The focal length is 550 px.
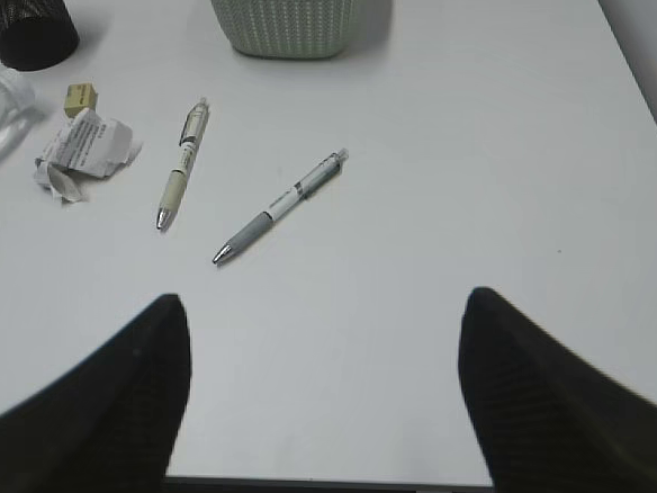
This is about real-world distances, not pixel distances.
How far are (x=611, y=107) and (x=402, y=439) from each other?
344 millimetres

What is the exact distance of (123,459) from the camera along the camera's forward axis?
0.087 metres

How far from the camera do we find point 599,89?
1.607ft

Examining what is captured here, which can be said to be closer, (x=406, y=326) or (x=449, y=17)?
(x=406, y=326)

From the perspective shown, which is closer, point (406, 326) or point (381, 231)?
point (406, 326)

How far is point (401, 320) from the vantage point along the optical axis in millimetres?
365

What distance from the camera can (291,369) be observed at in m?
0.348

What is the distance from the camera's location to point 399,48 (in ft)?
1.744

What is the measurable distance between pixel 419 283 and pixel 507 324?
0.282m

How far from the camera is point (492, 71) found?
508mm

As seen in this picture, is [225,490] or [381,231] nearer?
[225,490]

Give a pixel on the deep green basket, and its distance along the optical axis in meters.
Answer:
(280, 14), 0.473 meters

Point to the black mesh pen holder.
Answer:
(23,14)

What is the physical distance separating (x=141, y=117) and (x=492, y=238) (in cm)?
31.3

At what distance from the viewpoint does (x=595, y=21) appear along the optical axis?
547 millimetres

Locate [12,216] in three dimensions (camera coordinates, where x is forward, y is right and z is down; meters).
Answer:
(0.422, -0.238, -0.023)

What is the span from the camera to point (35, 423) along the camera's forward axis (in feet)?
0.245

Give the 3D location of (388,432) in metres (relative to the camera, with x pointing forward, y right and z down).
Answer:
(0.325, 0.035, 0.107)

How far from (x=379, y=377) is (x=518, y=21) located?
0.404 m
